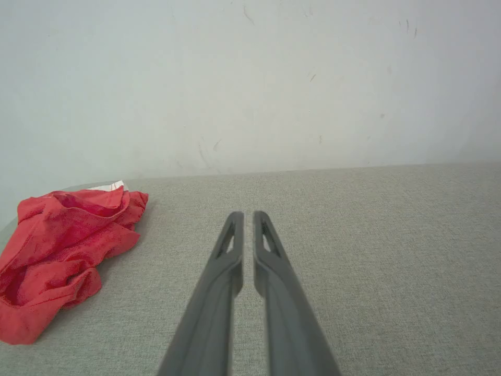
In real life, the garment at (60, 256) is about 18 centimeters long.
